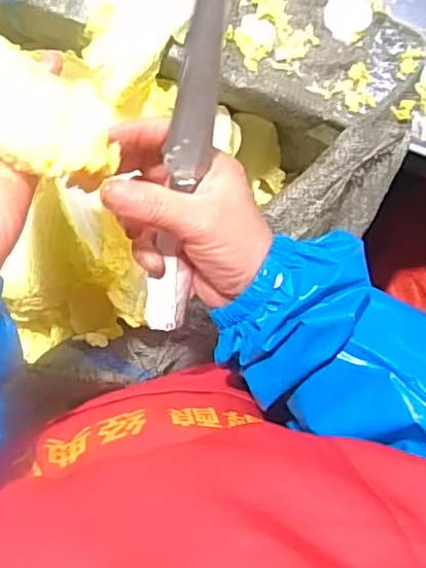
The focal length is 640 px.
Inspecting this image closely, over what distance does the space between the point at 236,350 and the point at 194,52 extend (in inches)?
6.59

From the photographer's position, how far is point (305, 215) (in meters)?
0.564

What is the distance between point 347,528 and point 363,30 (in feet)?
1.523

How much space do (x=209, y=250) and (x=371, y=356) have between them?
4.02 inches

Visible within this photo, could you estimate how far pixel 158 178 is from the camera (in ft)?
1.263

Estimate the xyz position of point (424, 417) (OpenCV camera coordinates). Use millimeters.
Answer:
(105, 66, 323)

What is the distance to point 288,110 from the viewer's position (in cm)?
55.3

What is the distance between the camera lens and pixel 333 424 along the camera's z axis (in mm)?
354

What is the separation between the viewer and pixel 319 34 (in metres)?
0.558

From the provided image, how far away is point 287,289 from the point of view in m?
0.349

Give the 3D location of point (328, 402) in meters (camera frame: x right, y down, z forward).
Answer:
(0.063, 0.065, 0.355)

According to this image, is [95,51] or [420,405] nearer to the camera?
[420,405]

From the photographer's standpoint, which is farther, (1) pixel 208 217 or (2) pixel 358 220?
(2) pixel 358 220

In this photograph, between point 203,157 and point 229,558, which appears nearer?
point 229,558

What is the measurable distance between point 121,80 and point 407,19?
26.0cm

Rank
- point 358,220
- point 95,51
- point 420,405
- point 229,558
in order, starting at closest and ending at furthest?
point 229,558
point 420,405
point 95,51
point 358,220

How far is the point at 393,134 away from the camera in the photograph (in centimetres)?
55.6

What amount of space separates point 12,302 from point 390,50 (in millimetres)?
394

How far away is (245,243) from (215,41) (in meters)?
0.106

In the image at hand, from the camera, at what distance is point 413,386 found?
328 mm

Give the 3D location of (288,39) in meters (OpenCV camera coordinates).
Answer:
(0.064, -0.209, 0.552)

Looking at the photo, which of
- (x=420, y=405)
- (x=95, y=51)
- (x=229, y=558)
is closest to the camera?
(x=229, y=558)

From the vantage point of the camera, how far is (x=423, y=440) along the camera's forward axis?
0.324m
